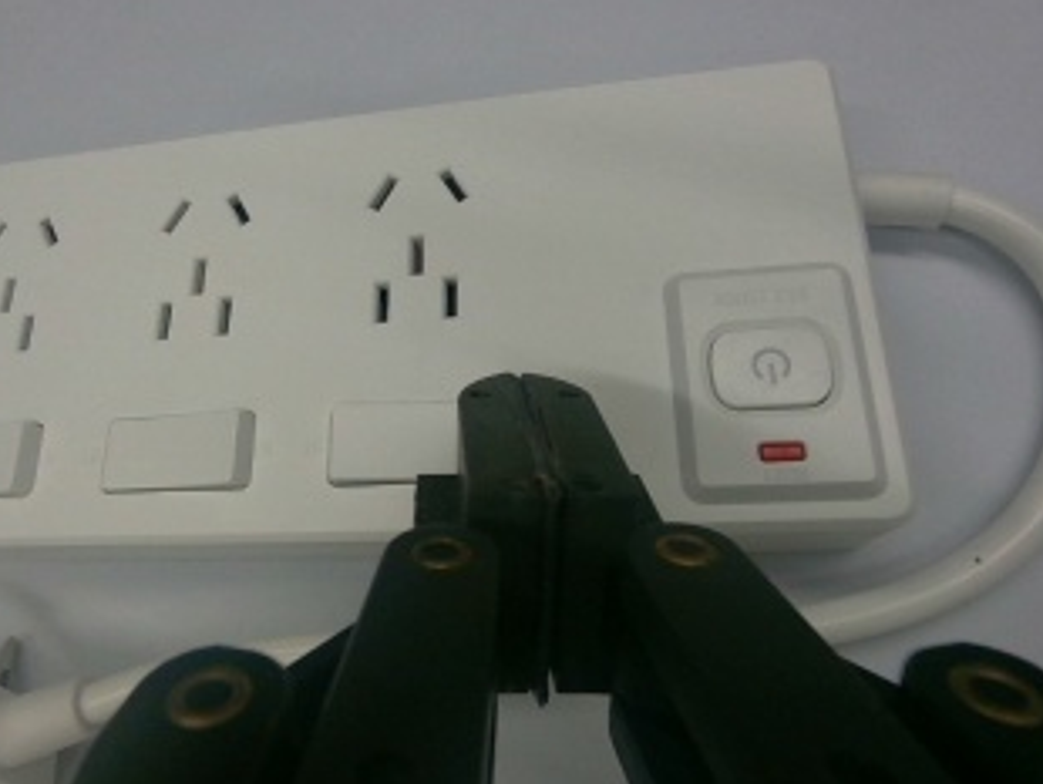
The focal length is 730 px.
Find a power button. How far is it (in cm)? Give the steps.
Pixel: (768, 361)
Opposite edges: (711, 366), (832, 366)
Size in the image = 832 − 711 = 121 px
Real size ≈ 1.8 cm
Distance from the camera = focal length × real size ÷ size in the image = 730 × 1.8 ÷ 121 = 10.9 cm
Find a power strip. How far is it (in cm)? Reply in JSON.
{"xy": [153, 338], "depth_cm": 14.0}
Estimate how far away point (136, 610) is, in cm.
15.0
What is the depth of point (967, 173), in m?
0.143
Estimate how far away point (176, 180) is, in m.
0.151
